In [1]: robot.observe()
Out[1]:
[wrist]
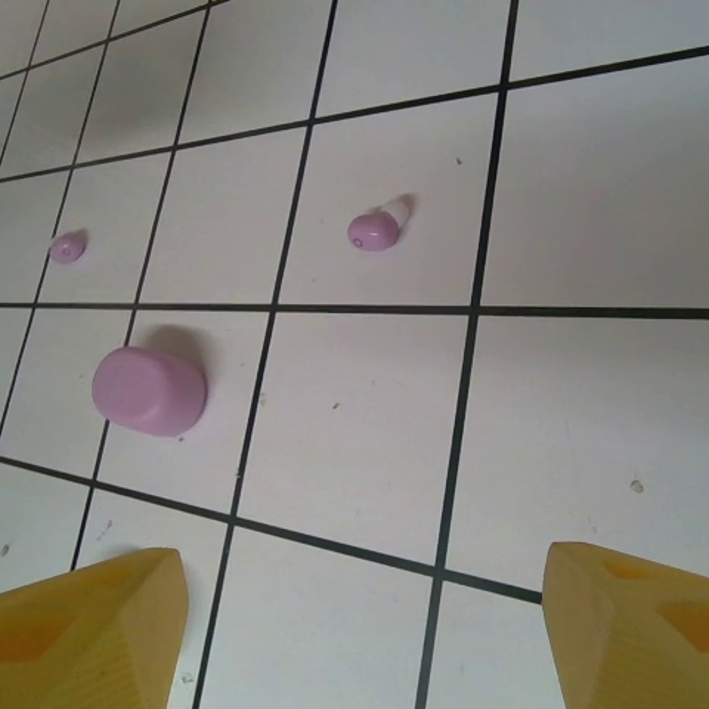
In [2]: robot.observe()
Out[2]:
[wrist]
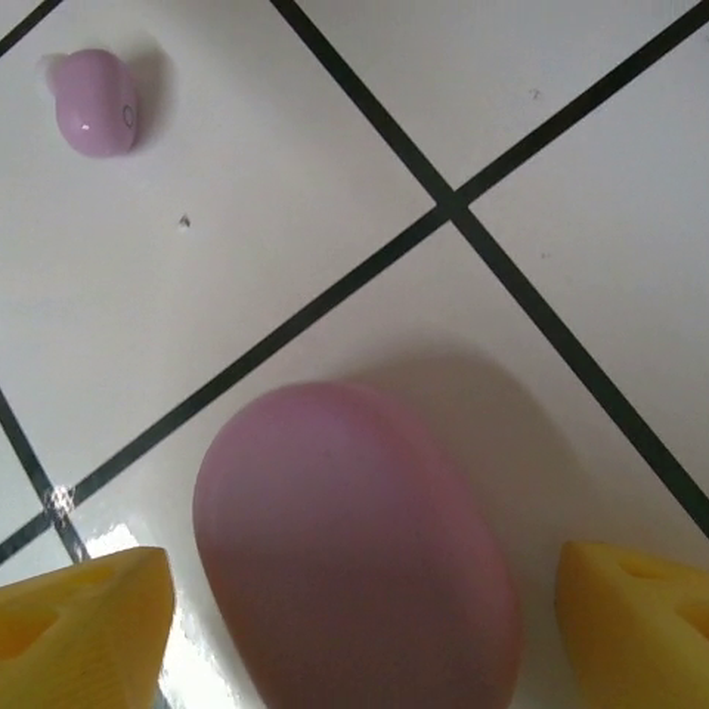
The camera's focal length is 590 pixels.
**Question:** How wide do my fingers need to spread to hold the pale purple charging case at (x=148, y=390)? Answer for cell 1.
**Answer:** Approximately 3.9 cm.

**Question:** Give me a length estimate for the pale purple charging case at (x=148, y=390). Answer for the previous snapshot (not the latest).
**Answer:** Approximately 5.8 cm.

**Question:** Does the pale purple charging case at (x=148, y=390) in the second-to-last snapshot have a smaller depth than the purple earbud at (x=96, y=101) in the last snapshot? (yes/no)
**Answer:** No.

